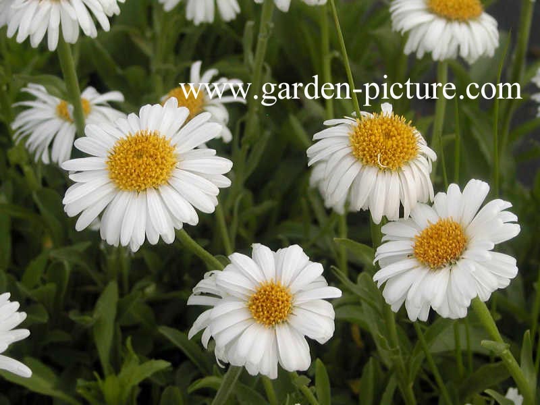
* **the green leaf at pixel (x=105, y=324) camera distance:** 33 centimeters
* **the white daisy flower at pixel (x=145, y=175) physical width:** 4 centimeters
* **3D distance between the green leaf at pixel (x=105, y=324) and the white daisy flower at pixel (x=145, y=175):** 7 centimeters
